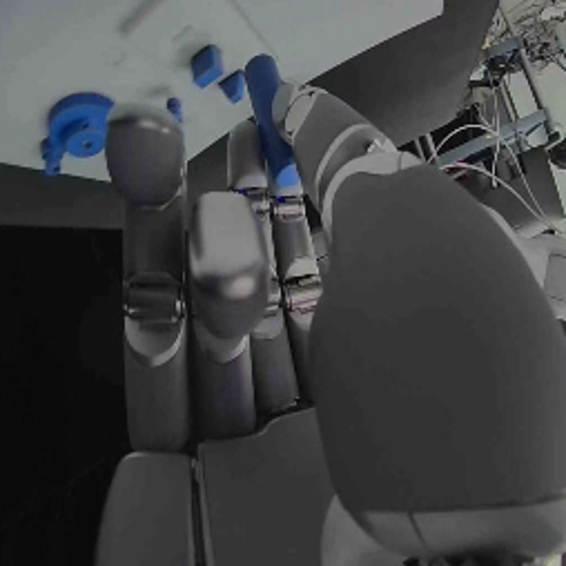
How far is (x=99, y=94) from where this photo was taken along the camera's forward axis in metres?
0.196

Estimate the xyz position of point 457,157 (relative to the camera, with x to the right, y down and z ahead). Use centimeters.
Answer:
(77.6, -44.5, 113.0)

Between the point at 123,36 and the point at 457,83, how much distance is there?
0.475 metres

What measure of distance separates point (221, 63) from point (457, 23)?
0.866 ft

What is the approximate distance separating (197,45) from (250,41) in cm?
4.2

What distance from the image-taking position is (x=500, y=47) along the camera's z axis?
35.77 inches

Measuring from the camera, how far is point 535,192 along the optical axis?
1078mm

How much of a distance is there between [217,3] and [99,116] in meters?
0.116

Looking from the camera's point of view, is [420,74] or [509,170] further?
[509,170]

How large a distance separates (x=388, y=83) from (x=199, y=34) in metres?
0.260

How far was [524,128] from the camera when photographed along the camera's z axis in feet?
3.257

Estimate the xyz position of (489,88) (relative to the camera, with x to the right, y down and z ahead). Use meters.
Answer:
(1.041, -0.797, 1.146)

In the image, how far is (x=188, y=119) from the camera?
0.272 meters

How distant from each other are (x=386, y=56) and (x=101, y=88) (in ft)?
0.925

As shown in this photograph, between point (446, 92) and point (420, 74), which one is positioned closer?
point (420, 74)

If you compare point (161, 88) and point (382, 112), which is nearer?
point (161, 88)

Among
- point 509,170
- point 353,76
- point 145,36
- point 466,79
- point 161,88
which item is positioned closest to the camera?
point 145,36

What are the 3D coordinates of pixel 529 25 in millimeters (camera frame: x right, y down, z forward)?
(1834, -1570, 1392)

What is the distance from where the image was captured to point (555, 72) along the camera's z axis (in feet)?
5.905

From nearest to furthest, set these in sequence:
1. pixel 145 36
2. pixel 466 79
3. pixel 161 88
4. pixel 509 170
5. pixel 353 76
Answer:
pixel 145 36 < pixel 161 88 < pixel 353 76 < pixel 466 79 < pixel 509 170

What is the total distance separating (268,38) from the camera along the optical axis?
0.205 metres

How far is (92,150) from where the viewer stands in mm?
221

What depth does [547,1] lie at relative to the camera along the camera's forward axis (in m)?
1.187
